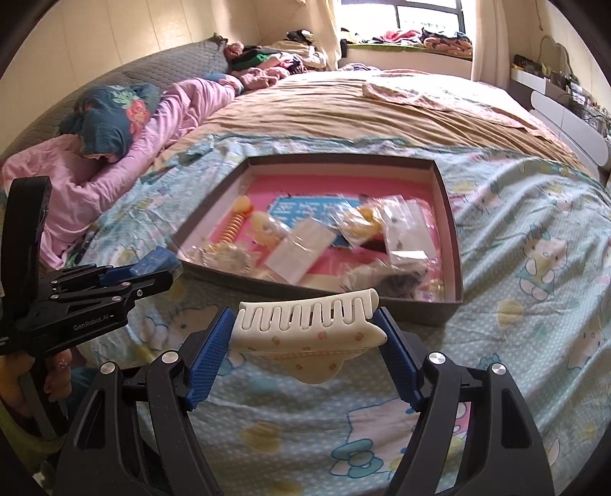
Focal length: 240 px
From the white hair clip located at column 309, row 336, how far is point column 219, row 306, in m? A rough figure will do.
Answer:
about 0.15 m
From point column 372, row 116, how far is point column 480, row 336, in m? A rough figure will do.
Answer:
about 0.55 m
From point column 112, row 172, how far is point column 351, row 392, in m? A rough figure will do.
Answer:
about 0.72 m
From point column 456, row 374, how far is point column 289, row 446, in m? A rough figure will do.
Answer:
about 0.13 m
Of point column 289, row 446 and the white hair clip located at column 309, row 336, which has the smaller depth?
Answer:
the white hair clip located at column 309, row 336
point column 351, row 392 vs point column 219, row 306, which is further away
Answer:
point column 219, row 306
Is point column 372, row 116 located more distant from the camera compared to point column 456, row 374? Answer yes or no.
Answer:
yes
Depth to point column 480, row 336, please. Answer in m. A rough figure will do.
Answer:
about 0.15 m
